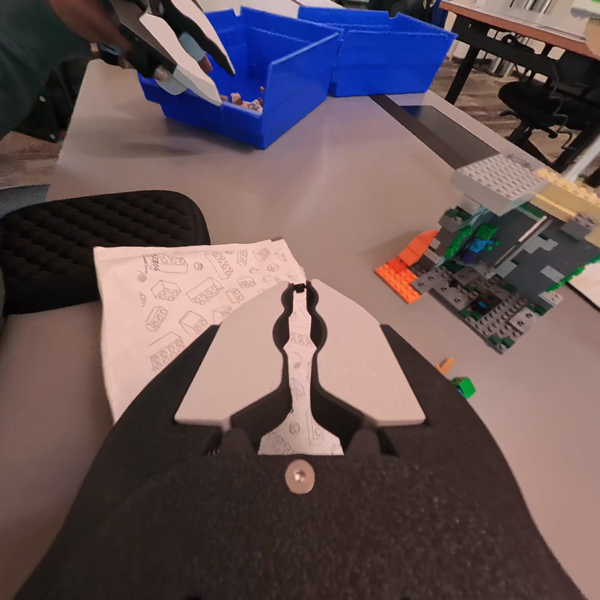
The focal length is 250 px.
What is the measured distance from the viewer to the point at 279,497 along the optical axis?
47 mm

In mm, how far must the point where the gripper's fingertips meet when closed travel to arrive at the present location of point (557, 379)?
242

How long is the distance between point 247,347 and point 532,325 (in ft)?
0.92

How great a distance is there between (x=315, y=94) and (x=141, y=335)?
0.52 meters

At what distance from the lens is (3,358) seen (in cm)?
17.9

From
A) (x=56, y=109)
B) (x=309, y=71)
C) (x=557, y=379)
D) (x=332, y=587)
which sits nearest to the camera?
(x=332, y=587)

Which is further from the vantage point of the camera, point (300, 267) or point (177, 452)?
point (300, 267)

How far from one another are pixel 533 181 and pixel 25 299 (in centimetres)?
40.8

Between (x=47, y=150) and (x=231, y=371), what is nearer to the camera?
(x=231, y=371)

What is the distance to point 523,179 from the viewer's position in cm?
20.1

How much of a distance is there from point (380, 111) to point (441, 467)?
0.65 m

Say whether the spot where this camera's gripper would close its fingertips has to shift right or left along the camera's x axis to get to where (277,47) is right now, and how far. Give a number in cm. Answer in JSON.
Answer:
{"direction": "left", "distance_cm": 4.4}

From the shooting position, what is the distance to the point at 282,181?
342 millimetres

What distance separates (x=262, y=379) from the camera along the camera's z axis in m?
0.07

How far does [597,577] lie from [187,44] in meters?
0.58

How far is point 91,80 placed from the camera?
0.47 m

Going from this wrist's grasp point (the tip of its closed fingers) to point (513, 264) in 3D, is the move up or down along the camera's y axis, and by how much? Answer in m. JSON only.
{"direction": "up", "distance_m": 0.027}

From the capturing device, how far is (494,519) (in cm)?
4.7

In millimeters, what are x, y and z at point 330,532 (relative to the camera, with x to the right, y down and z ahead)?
(5, 39, 43)

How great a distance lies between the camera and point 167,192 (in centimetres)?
27.4

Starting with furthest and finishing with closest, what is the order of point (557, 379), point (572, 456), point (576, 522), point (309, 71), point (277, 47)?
1. point (277, 47)
2. point (309, 71)
3. point (557, 379)
4. point (572, 456)
5. point (576, 522)

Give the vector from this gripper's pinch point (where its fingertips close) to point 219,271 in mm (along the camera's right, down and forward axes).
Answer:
(-72, -17, 80)

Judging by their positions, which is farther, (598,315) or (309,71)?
(309,71)

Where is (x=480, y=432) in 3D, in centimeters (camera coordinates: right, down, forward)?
(4.4, 3.2, 6.1)

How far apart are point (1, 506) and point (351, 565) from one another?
0.683 feet

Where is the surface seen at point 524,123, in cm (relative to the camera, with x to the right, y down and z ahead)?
(153.2, -120.4, 171.5)

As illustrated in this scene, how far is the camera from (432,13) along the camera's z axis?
2786mm
